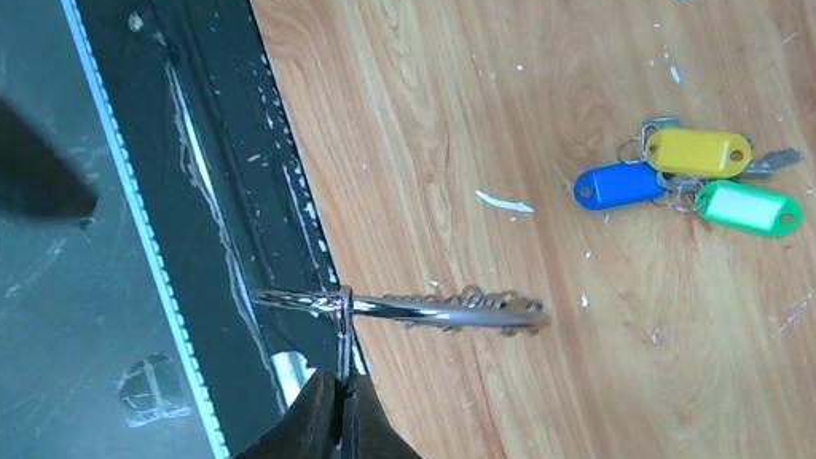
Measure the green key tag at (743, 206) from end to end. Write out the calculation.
True size: about 5.1 cm
Edge pixels: (697, 194), (800, 222)
Size in the image = sqrt((800 - 697)^2 + (222 - 194)^2) = 107 px
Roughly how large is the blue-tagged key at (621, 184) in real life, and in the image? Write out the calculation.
True size: about 4.3 cm
Edge pixels: (574, 194), (658, 177)
Size in the image = sqrt((658 - 574)^2 + (194 - 177)^2) = 86 px
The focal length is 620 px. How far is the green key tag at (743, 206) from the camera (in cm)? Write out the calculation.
Distance from the camera = focal length * true size / size in the image = 620 * 5.1 / 107 = 29.6 cm
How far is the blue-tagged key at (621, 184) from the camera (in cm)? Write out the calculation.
Distance from the camera = focal length * true size / size in the image = 620 * 4.3 / 86 = 31.0 cm
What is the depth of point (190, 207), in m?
0.413
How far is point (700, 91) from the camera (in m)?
0.314
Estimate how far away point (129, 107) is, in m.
0.415
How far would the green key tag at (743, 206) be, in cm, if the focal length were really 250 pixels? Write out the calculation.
Distance from the camera = focal length * true size / size in the image = 250 * 5.1 / 107 = 11.9 cm
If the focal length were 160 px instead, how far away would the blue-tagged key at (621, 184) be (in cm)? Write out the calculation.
Distance from the camera = focal length * true size / size in the image = 160 * 4.3 / 86 = 8.0 cm
